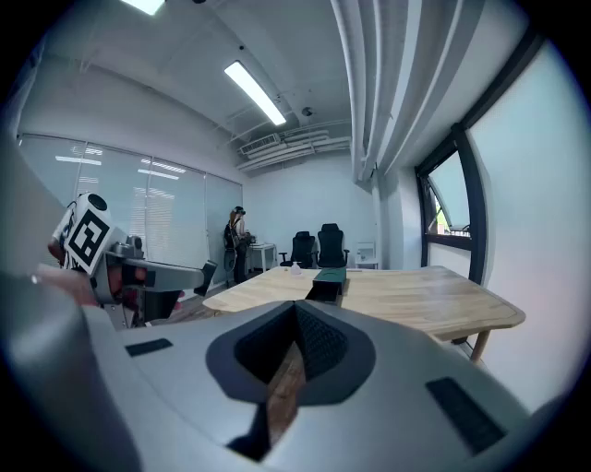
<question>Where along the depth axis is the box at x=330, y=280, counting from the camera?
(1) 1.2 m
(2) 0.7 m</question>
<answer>(2)</answer>
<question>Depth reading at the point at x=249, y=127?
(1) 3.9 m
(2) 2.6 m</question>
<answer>(2)</answer>
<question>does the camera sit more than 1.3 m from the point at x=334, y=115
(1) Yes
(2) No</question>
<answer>(1)</answer>
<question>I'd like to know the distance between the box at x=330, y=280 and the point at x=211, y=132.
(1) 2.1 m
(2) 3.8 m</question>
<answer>(2)</answer>
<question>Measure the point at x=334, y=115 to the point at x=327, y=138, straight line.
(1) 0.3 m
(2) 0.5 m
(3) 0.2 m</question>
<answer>(2)</answer>
